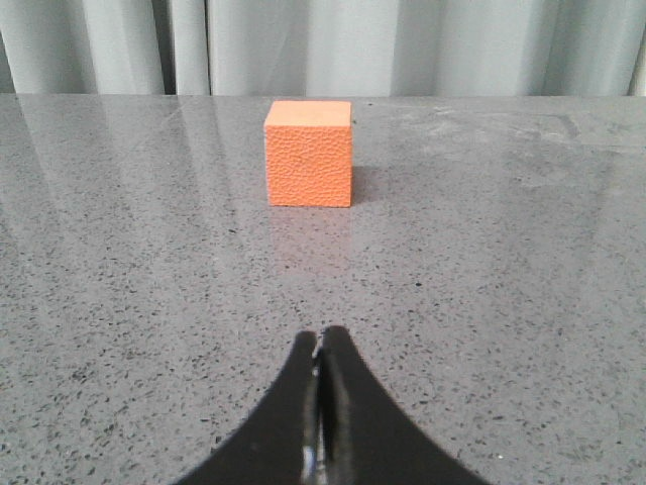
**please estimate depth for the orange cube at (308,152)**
13.4 in

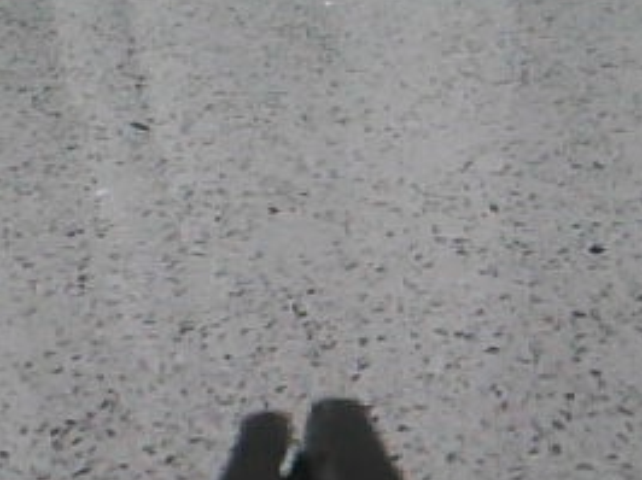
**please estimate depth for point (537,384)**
9.2 in

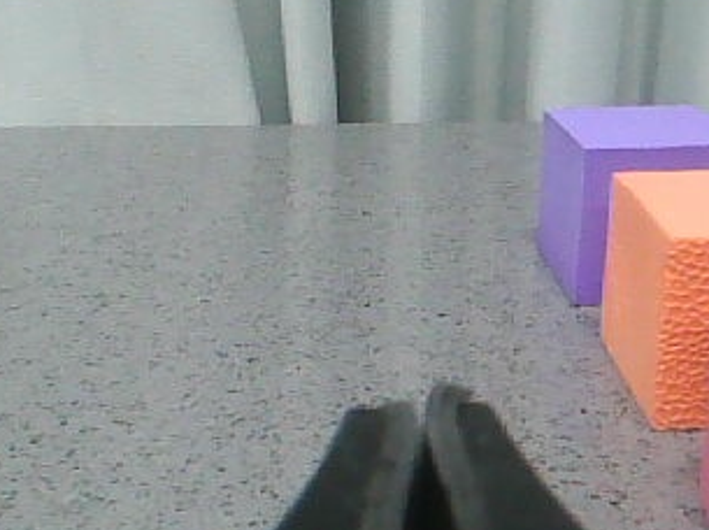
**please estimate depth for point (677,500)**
11.7 in

